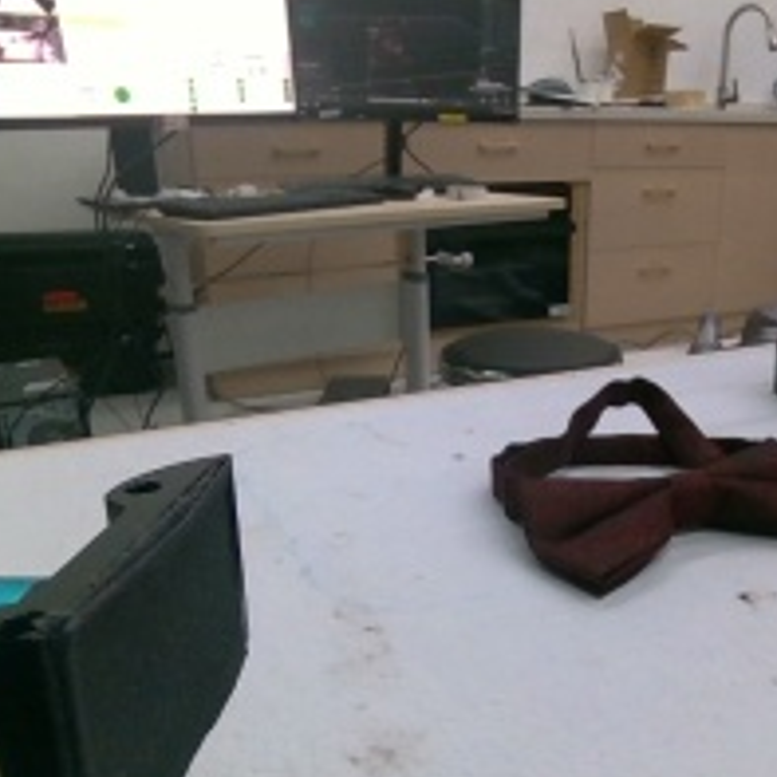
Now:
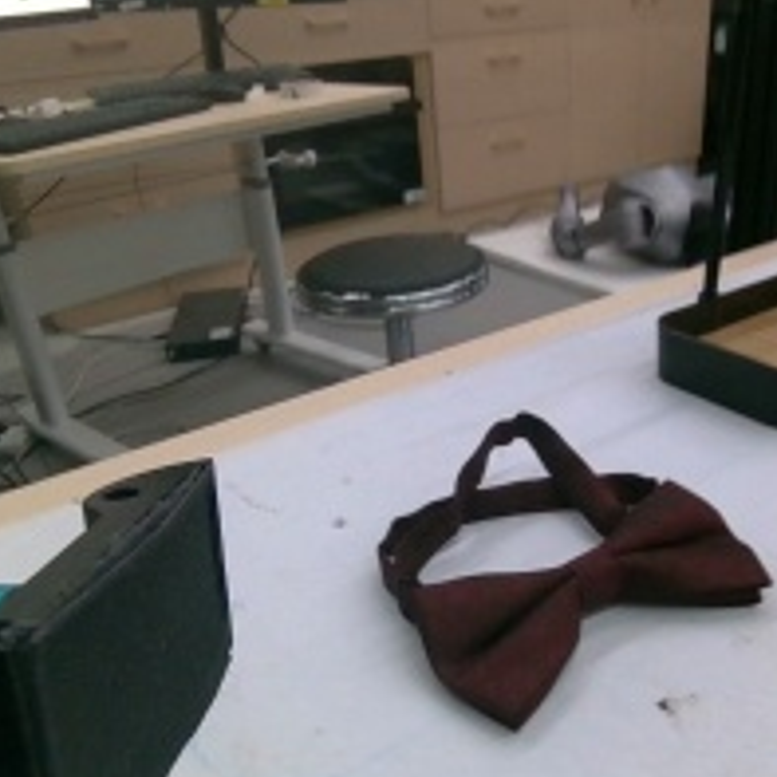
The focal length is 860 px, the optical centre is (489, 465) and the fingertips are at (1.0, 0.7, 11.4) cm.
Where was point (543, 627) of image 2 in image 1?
[635, 519]
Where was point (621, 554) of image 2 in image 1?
[716, 476]
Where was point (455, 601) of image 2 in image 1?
[555, 492]
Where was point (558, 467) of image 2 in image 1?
[666, 424]
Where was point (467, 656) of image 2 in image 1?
[563, 537]
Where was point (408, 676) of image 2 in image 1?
[507, 554]
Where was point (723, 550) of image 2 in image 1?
out of view
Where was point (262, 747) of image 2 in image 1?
[366, 581]
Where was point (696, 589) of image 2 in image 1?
out of view
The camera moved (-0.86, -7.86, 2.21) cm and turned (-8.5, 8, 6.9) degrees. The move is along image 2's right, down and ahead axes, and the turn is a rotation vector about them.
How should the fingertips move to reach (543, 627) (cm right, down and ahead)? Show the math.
Same point in image 1: (635, 519)
Lens distortion: small
With the camera's turn undone = (635, 519) rotated by (8.5, -8, -6.9) degrees = (512, 381)
Disparity in y = 381 - 627 = -246 px
Pixels from centre = 381 - 465 = -84 px
Depth = (focal length * move down - pixels from centre * move ahead) / disparity = (860 * (-7.86) - (-84) * 2.21) / (-246) = (-6759.6 - (-185.64)) / (-246) = -6573.96 / (-246) = 26.7 cm
Right of the camera = (x - centre x) * depth / focal length = (543 - 489) * 26.7 / 860 = 1.7 cm
Down from the camera = (y - centre y) * depth / focal length = (627 - 465) * 26.7 / 860 = 5.0 cm
Offset = (right, down, depth) - fingertips = (1.7, 5.0, 26.7) - (1.0, 0.7, 11.4) = (0.7, 4.3, 15.3) cm
Is that point where the fingertips would close? no
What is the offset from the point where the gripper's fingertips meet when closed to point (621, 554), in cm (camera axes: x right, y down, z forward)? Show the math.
Same point in image 1: (716, 476)
Lens distortion: small
With the camera's turn undone = (716, 476) rotated by (8.5, -8, -6.9) degrees = (585, 329)
Disparity in y = 329 - 554 = -225 px
Pixels from centre = 329 - 465 = -136 px
Depth = (focal length * move down - pixels from centre * move ahead) / disparity = (860 * (-7.86) - (-136) * 2.21) / (-225) = (-6759.6 - (-300.56)) / (-225) = -6459.04 / (-225) = 28.7 cm
Right of the camera = (x - centre x) * depth / focal length = (621 - 489) * 28.7 / 860 = 4.4 cm
Down from the camera = (y - centre y) * depth / focal length = (554 - 465) * 28.7 / 860 = 3.0 cm
Offset = (right, down, depth) - fingertips = (4.4, 3.0, 28.7) - (1.0, 0.7, 11.4) = (3.4, 2.3, 17.3) cm
Is that point where the fingertips would close? no
